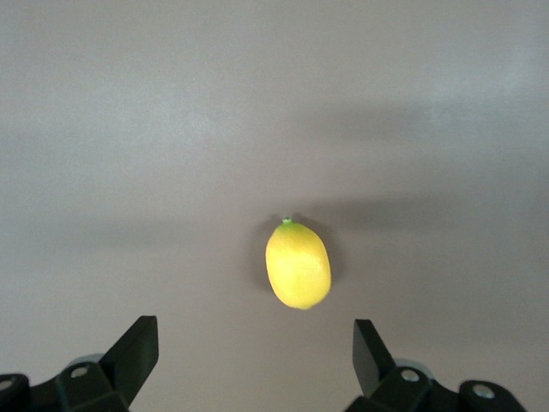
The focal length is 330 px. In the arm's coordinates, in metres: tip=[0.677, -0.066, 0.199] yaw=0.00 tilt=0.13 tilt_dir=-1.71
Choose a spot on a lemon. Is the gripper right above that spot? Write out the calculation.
Lemon: pixel (296, 257)
Going straight down, the gripper lands at: (269, 237)
Gap right in the picture ≈ 0.026 m
Gap up in the picture ≈ -0.013 m
Picture right, in the arm's axes = (cos(yaw), sin(yaw)) = (cos(0.00), sin(0.00)) = (1.000, 0.000)
Picture up, in the arm's axes = (-sin(yaw), cos(yaw)) = (0.000, 1.000)
Move = gap right · picture right + gap up · picture up = 0.026 · (1.000, 0.000) + (-0.013) · (0.000, 1.000) = (0.026, -0.013) m
Target = tip + move = (0.677, -0.066) + (0.026, -0.013) = (0.703, -0.079) m
Distance to move = √(0.026² + (-0.013)²) = 0.029 m
Lined up (within 0.02 m)? 0.029 ≥ 0.02, so no
